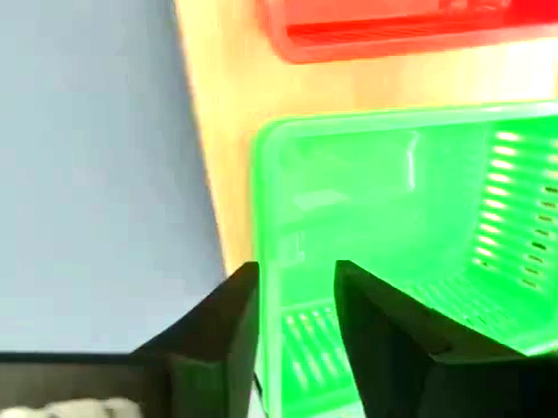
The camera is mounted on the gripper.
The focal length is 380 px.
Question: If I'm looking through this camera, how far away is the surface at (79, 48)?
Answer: 0.166 m.

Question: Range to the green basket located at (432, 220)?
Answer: I'd estimate 0.208 m.

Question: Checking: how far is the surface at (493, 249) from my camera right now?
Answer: Depth: 0.215 m.

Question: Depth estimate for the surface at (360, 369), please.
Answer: Somewhere near 0.087 m.

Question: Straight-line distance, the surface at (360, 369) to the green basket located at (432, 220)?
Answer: ~0.141 m

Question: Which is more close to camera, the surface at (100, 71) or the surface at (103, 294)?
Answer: The surface at (100, 71) is closest.

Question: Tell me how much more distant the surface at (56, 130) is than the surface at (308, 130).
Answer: My estimate is 0.060 m.

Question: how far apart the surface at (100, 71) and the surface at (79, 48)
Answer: Roughly 0.013 m in a straight line.

